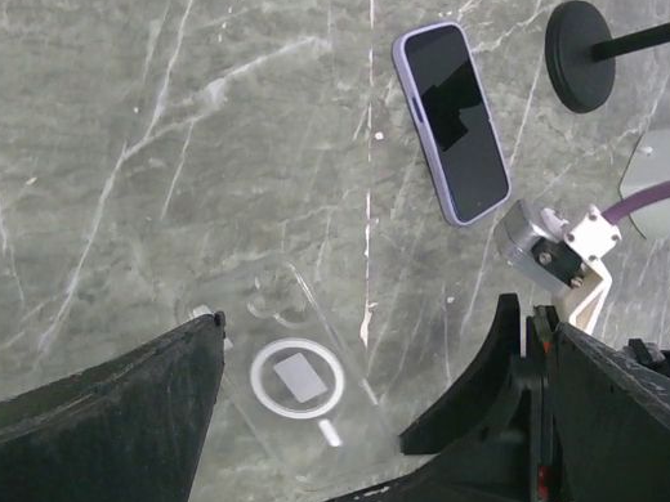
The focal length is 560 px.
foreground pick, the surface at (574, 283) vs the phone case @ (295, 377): the surface at (574, 283)
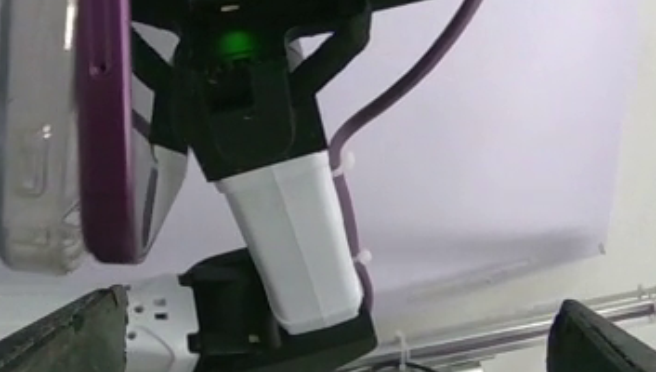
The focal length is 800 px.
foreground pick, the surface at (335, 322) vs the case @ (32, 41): the case @ (32, 41)
